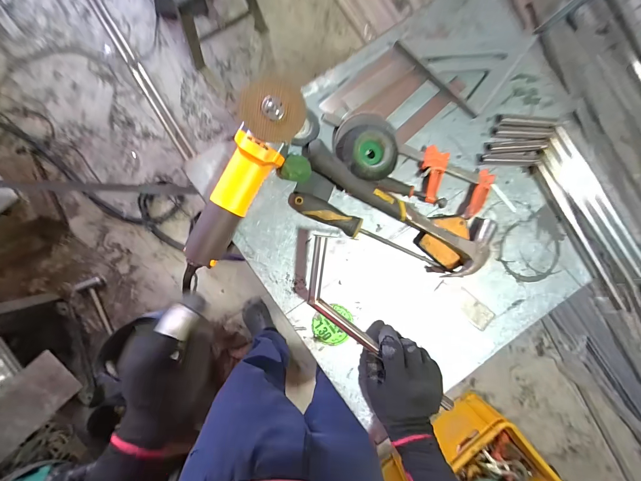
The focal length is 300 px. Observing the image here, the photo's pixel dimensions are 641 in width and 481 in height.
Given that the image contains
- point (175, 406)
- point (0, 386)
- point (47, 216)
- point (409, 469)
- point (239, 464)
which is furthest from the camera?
point (47, 216)

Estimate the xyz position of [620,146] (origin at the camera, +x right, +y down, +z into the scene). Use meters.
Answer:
(1.546, -0.487, 1.567)

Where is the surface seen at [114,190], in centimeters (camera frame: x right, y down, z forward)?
(-85.4, -20.7, 126.0)

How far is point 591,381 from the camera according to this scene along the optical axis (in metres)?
1.54

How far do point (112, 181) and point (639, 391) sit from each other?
8.944 feet

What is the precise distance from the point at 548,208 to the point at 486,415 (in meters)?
1.14

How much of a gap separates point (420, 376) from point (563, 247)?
345mm

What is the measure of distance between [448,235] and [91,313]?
1.45 meters

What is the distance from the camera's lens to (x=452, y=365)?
1.736 ft

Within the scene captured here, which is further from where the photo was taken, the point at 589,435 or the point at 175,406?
the point at 589,435

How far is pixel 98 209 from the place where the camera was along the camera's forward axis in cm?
129.0

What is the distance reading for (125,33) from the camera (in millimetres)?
1302

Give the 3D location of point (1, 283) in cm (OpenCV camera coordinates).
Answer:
(-132.4, 18.1, 126.2)

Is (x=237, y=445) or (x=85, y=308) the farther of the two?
(x=85, y=308)

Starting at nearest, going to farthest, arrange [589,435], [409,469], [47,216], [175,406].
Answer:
[175,406] → [409,469] → [47,216] → [589,435]

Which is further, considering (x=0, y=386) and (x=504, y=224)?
(x=0, y=386)

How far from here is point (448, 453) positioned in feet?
4.22

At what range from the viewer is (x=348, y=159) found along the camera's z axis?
0.46 meters

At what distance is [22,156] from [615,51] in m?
2.80

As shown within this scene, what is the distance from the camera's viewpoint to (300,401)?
1.26 metres

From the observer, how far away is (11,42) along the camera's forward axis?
4.137 feet

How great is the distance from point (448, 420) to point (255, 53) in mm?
1853

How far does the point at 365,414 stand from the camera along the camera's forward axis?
503 millimetres
